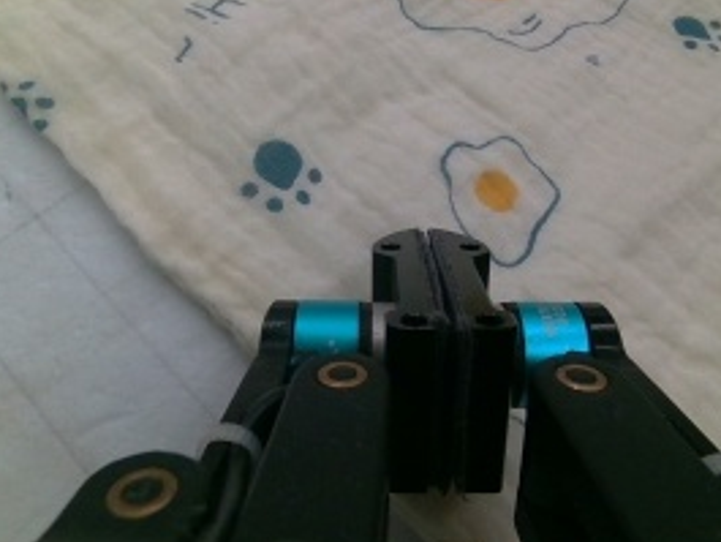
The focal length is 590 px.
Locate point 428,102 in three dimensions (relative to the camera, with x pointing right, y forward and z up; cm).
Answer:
(1.6, 14.1, 4.1)

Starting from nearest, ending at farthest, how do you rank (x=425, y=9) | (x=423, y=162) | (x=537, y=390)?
1. (x=537, y=390)
2. (x=423, y=162)
3. (x=425, y=9)

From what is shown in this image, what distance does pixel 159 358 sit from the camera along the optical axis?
0.108 m

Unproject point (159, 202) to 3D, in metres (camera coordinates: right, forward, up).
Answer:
(-0.042, 0.122, 0.014)

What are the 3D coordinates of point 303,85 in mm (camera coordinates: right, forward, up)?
(-14, 140, 44)

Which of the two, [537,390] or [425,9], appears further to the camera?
[425,9]

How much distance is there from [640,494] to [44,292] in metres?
0.104

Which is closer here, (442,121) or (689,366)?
(689,366)

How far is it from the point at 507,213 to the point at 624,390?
0.067 metres

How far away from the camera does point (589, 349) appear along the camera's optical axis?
79mm

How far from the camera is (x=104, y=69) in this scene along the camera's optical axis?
137 millimetres

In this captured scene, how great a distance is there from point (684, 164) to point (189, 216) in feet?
0.379

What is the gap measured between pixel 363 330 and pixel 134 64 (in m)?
0.097

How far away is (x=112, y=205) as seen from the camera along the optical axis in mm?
121

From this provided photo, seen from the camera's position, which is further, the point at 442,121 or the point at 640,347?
the point at 442,121

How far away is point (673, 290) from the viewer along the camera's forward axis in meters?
0.125

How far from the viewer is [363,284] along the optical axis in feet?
0.389

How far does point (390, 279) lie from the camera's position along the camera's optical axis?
93 millimetres

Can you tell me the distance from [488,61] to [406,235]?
74mm

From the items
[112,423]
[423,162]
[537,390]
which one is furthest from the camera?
[423,162]

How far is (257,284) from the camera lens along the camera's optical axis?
116 millimetres

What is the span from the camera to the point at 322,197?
12.6 centimetres
